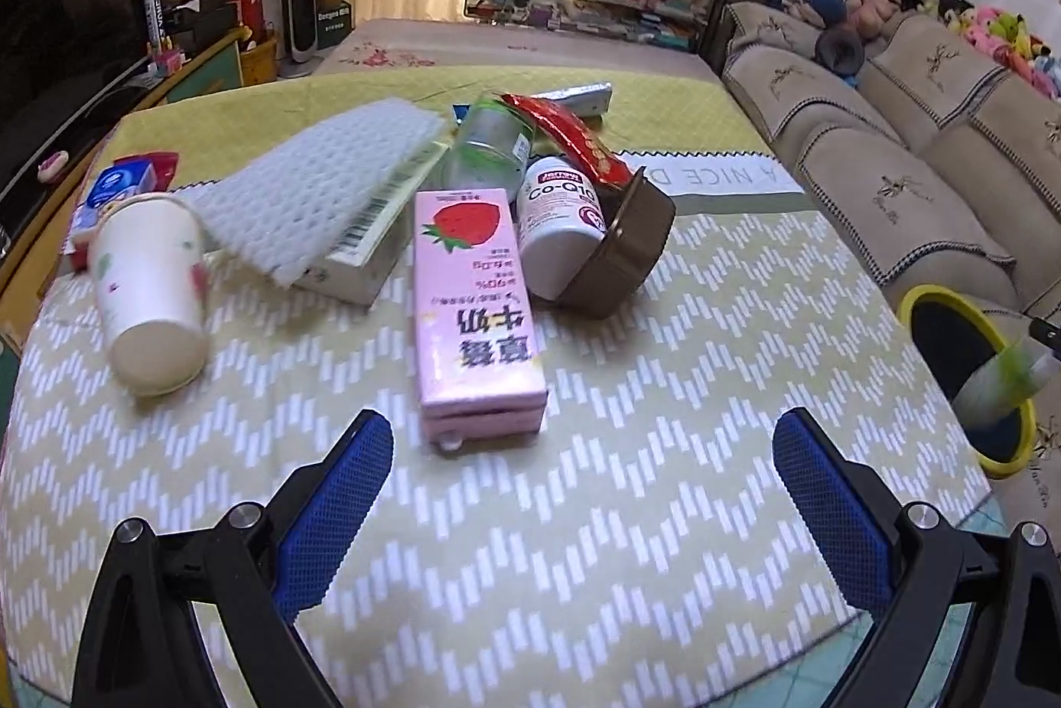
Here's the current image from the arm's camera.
Planning a pinch grasp on the pink box at (x=476, y=351): how wide is it? Spell it out.
Forty-seven millimetres
